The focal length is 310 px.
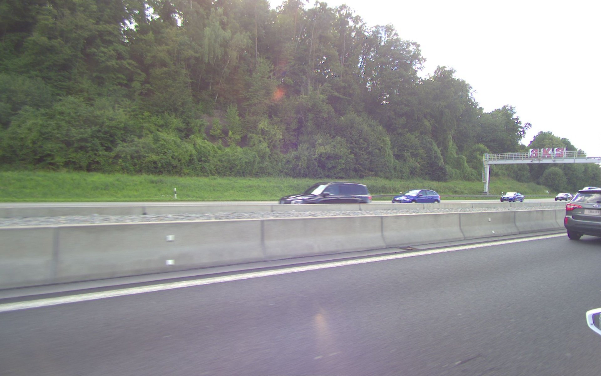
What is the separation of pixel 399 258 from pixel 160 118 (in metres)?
43.9

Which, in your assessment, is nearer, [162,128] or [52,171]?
[52,171]

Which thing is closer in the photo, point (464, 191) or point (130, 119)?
point (130, 119)

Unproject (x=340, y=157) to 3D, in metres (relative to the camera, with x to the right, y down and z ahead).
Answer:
(6.55, -5.55, 53.96)

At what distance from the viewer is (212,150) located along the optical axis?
4542 centimetres

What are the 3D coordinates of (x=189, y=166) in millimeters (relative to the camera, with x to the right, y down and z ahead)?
(-15199, -3033, 41489)

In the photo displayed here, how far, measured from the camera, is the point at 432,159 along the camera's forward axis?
232ft

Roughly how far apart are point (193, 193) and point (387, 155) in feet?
145

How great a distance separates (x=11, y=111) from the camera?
34.6 meters

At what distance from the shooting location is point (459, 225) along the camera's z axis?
33.6 ft

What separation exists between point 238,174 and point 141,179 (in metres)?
14.7

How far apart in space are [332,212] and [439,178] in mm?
67964

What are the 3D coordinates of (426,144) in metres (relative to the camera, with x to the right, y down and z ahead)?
(28.80, -10.14, 71.55)

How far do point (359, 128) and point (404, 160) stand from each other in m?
14.2

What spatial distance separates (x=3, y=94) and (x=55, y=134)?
617 cm

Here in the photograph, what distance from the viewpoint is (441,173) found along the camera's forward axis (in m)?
70.5

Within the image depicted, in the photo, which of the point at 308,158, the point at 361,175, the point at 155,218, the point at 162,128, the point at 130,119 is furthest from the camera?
the point at 361,175

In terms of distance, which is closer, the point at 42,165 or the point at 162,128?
the point at 42,165

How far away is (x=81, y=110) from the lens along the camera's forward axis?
3511 cm

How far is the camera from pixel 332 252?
7338 millimetres

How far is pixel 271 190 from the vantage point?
36.8 meters

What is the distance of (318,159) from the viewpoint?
5291cm

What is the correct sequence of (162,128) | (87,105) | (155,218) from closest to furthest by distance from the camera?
1. (155,218)
2. (87,105)
3. (162,128)
